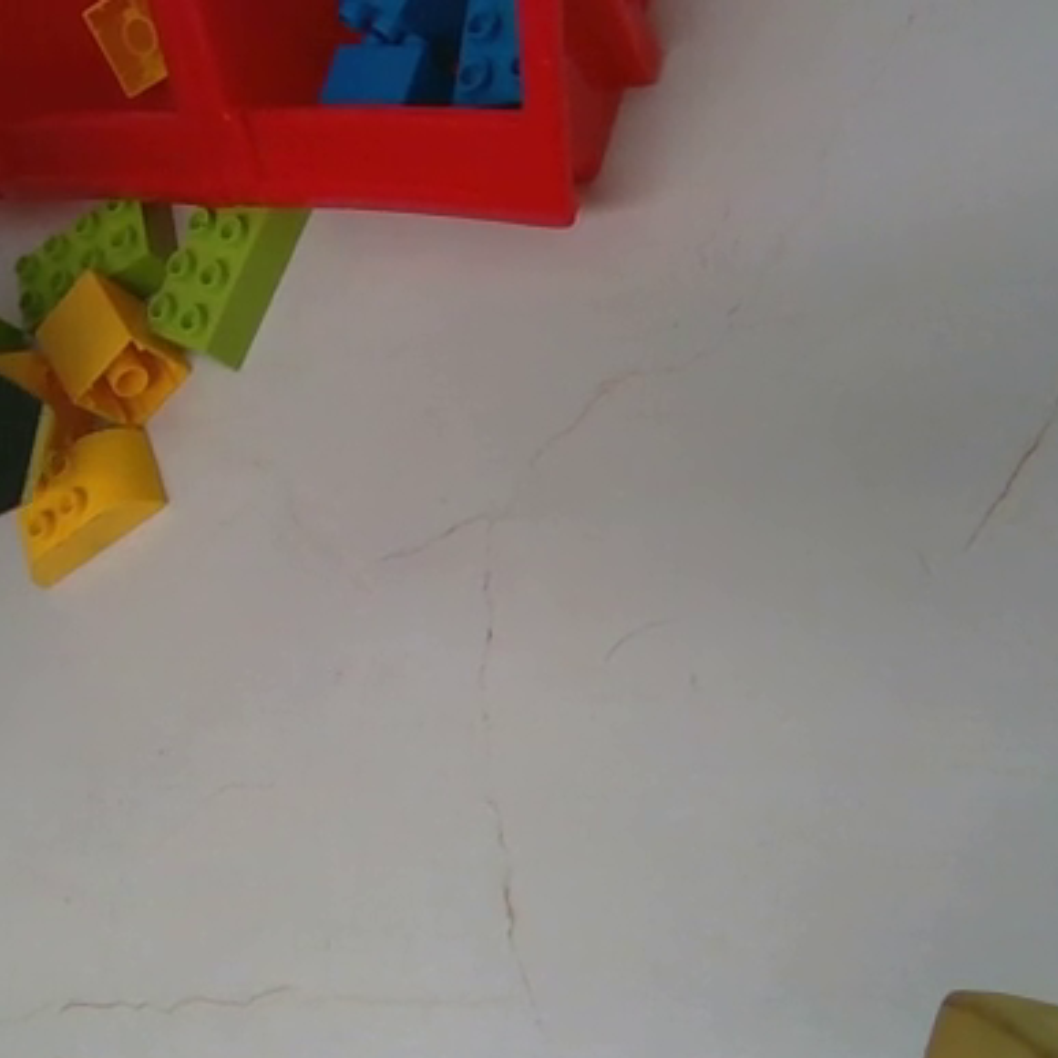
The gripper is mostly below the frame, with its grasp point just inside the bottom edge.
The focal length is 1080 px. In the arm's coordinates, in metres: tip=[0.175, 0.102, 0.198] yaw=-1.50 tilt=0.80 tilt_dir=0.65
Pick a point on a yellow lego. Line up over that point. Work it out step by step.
Yellow lego: pixel (118, 370)
Where the gripper would land: (785, 921)
Error right in the image ≈ -0.204 m
Error up in the image ≈ 0.179 m
Image right, in the arm's axes = (cos(yaw), sin(yaw)) = (cos(-1.50), sin(-1.50)) = (0.071, -0.997)
Image up, in the arm's axes = (-sin(yaw), cos(yaw)) = (0.997, 0.071)
Move = error right · image right + error up · image up = -0.204 · (0.071, -0.997) + 0.179 · (0.997, 0.071) = (0.164, 0.216) m
Target = tip + move = (0.175, 0.102) + (0.164, 0.216) = (0.339, 0.318) m
Distance to move = √(0.164² + 0.216²) = 0.271 m
Lined up to begin with (within 0.02 m)? 0.271 ≥ 0.02, so no
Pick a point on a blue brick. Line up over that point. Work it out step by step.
Blue brick: pixel (367, 75)
Where the gripper would land: (785, 921)
Error right in the image ≈ -0.097 m
Error up in the image ≈ 0.241 m
Image right, in the arm's axes = (cos(yaw), sin(yaw)) = (cos(-1.50), sin(-1.50)) = (0.071, -0.997)
Image up, in the arm's axes = (-sin(yaw), cos(yaw)) = (0.997, 0.071)
Move = error right · image right + error up · image up = -0.097 · (0.071, -0.997) + 0.241 · (0.997, 0.071) = (0.233, 0.114) m
Target = tip + move = (0.175, 0.102) + (0.233, 0.114) = (0.408, 0.216) m
Distance to move = √(0.233² + 0.114²) = 0.259 m
Lined up to begin with (within 0.02 m)? 0.259 ≥ 0.02, so no
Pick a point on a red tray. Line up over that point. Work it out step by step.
Red tray: pixel (20, 88)
Where the gripper would land: (785, 921)
Error right in the image ≈ -0.239 m
Error up in the image ≈ 0.288 m
Image right, in the arm's axes = (cos(yaw), sin(yaw)) = (cos(-1.50), sin(-1.50)) = (0.071, -0.997)
Image up, in the arm's axes = (-sin(yaw), cos(yaw)) = (0.997, 0.071)
Move = error right · image right + error up · image up = -0.239 · (0.071, -0.997) + 0.288 · (0.997, 0.071) = (0.270, 0.259) m
Target = tip + move = (0.175, 0.102) + (0.270, 0.259) = (0.445, 0.361) m
Distance to move = √(0.270² + 0.259²) = 0.374 m
Lined up to begin with (within 0.02 m)? 0.374 ≥ 0.02, so no
